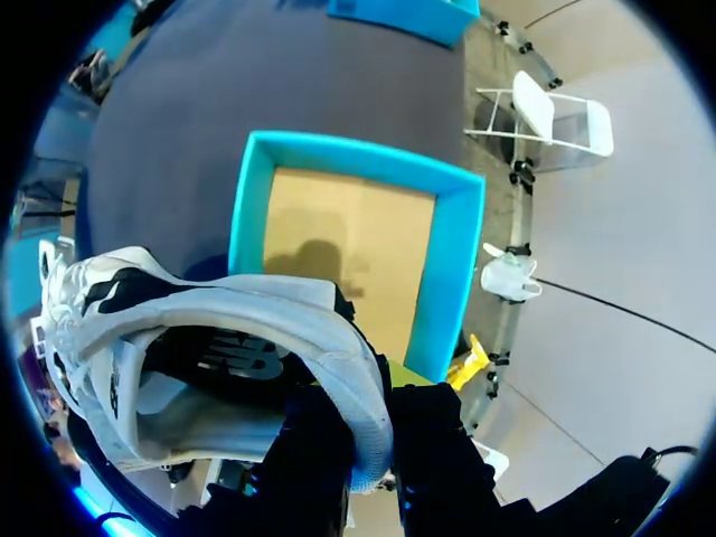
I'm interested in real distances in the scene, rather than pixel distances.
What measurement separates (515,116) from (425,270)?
5.559ft

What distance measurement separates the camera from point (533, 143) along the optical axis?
1.15 meters

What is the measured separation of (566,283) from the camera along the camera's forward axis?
1019 mm

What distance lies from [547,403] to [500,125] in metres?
1.86

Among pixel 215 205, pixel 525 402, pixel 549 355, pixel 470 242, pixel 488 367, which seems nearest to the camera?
pixel 470 242

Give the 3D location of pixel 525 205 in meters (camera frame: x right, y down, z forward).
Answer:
(1.056, -0.487, 1.350)

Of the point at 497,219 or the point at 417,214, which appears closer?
the point at 417,214

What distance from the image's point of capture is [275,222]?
1.158 ft

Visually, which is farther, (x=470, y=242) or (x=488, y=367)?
(x=488, y=367)

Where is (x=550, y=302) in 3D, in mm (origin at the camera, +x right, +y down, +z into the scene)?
(1083, 168, 1140)

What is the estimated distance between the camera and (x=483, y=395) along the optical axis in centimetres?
169.1

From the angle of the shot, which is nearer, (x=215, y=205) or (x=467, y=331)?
(x=215, y=205)

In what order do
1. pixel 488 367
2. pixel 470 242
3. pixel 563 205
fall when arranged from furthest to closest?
pixel 488 367 > pixel 563 205 > pixel 470 242

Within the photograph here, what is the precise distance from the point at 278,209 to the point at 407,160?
0.720 feet

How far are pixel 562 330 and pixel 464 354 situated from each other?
2.275ft

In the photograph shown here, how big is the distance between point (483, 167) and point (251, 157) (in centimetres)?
142.9

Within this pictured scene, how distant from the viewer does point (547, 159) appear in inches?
41.91

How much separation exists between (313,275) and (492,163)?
4.663 ft

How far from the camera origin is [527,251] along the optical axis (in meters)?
1.33

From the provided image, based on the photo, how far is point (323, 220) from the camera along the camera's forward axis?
0.37 m

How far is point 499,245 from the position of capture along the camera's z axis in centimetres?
139.2

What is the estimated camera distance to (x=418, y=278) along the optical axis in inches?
16.84

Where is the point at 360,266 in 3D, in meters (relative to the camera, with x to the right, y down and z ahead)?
(-0.022, -0.014, 0.401)
